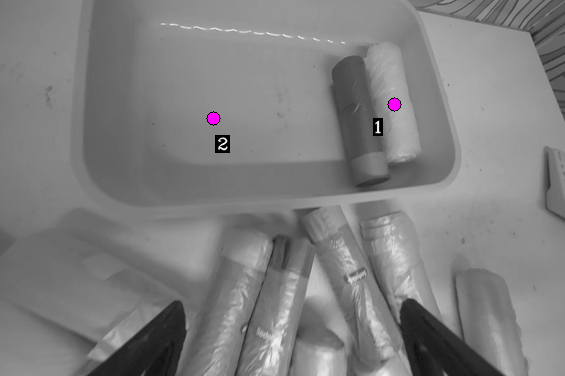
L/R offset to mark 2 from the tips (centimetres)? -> left: 9 cm
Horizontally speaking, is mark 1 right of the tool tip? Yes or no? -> yes
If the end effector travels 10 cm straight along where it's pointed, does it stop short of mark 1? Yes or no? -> yes
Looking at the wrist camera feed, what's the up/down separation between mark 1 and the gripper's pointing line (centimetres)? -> up: 6 cm
